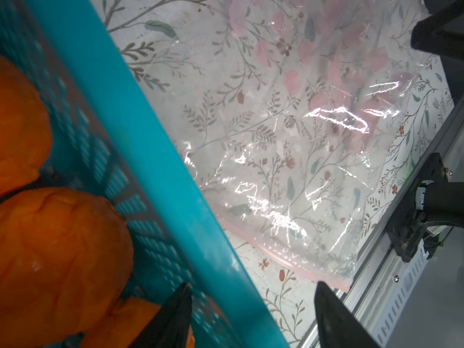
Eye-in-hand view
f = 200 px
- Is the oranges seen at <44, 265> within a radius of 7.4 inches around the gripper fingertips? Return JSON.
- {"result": true}
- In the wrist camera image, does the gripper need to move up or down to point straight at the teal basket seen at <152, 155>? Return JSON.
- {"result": "up"}
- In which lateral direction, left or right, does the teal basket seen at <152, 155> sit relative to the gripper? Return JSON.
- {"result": "left"}
